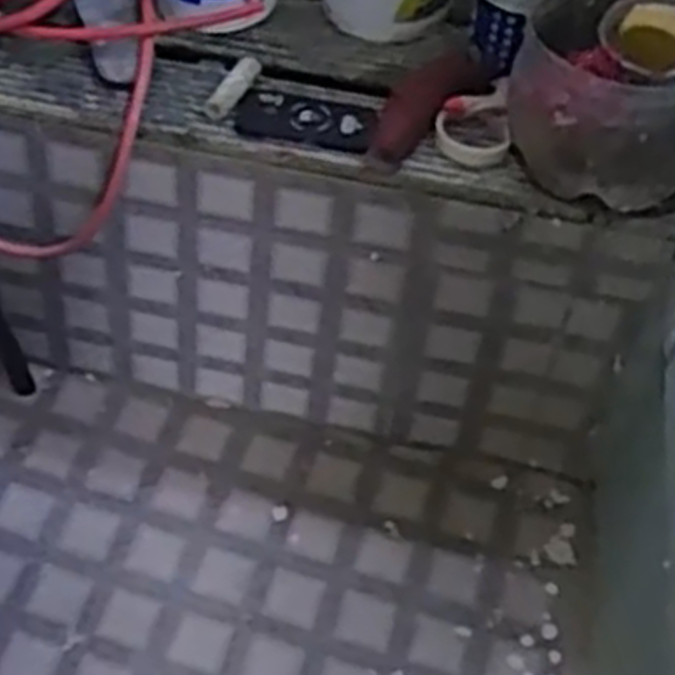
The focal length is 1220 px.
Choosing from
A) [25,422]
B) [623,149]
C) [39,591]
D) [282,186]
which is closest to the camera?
[623,149]

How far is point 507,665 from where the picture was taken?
1642 millimetres

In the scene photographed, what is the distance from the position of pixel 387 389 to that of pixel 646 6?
0.631 metres

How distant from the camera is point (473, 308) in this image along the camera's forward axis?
62.11 inches

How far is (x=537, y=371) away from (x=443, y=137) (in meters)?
0.373

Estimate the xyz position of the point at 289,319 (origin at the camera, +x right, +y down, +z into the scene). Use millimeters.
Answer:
(-65, -25, 1640)

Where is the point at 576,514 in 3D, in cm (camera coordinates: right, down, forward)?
(32.9, 24.4, 175.9)

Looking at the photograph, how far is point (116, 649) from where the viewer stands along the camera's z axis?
159.7 cm

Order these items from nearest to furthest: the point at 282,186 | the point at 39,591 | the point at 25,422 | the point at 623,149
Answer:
1. the point at 623,149
2. the point at 282,186
3. the point at 39,591
4. the point at 25,422

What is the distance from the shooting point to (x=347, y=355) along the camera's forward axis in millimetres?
1689

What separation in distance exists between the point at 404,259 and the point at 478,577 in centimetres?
46.5

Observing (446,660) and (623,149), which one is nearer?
(623,149)

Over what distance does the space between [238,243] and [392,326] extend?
236 mm

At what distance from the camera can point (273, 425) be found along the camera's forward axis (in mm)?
1792

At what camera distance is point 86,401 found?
1800 mm

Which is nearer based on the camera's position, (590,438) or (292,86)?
(292,86)

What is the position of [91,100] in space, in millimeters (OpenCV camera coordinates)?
(-295, -285, 1438)

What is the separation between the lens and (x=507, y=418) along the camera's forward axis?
172.5cm

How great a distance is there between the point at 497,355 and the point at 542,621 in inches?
14.22

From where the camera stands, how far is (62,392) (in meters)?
1.790

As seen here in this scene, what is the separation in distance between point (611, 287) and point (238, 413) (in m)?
0.578

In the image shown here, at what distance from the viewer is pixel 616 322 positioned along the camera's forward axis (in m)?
1.560
